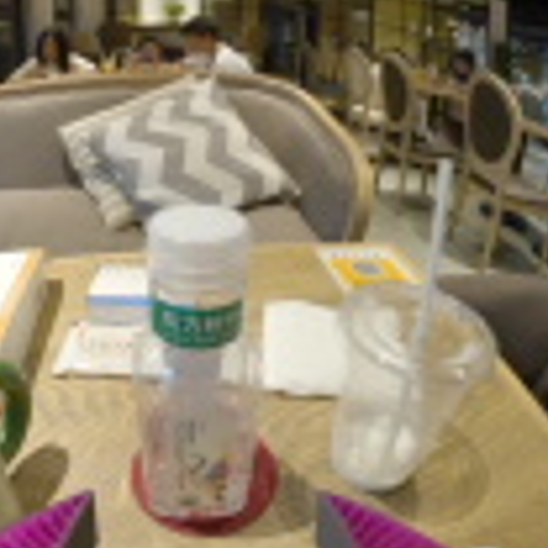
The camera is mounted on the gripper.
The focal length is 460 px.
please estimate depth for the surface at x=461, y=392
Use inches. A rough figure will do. 8 in.
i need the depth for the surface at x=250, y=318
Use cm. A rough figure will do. 41 cm.
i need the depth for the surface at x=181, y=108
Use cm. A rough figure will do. 114 cm.
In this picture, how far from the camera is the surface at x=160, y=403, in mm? 183 mm.
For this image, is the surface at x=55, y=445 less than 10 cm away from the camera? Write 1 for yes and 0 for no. 0
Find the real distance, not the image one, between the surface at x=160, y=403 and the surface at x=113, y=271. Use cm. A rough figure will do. 25 cm.
